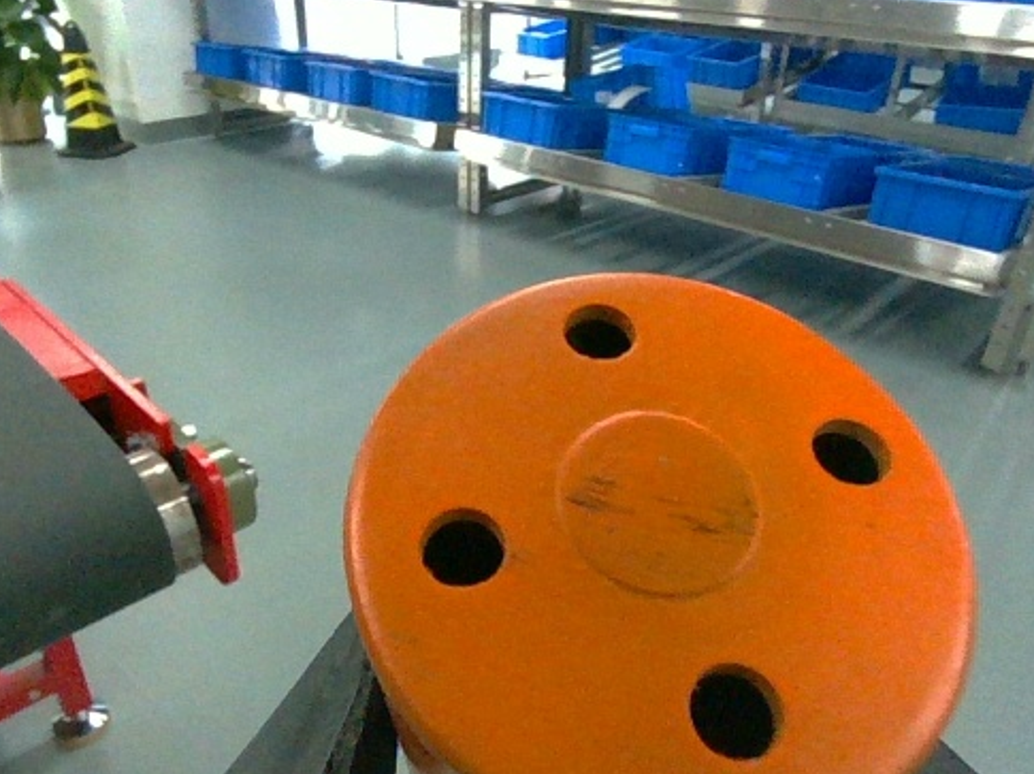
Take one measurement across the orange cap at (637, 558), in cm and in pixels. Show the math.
Real size ≈ 4.9 cm
Edges: (356, 465), (967, 668)
Size in pixels = √((967 - 356)² + (668 - 465)²) = 644 px
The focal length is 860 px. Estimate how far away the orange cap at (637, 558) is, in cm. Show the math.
Distance = focal length · real size / size in pixels = 860 · 4.9 / 644 = 6.5 cm
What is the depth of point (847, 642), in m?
0.063
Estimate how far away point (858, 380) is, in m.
0.070
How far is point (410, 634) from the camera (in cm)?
6.5
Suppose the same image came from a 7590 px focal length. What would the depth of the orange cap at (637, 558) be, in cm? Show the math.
Distance = focal length · real size / size in pixels = 7590 · 4.9 / 644 = 57.8 cm
